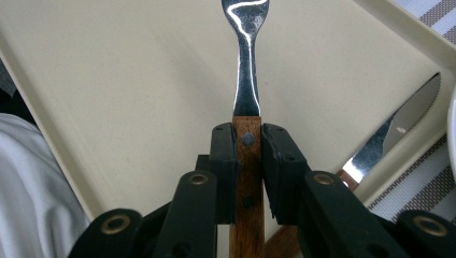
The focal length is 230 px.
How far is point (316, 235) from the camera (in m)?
0.061
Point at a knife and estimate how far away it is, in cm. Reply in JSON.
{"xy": [402, 120], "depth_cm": 15.9}
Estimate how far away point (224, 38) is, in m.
0.191
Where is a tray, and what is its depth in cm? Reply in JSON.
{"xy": [120, 66], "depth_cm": 18.9}
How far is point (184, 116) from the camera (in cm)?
17.2
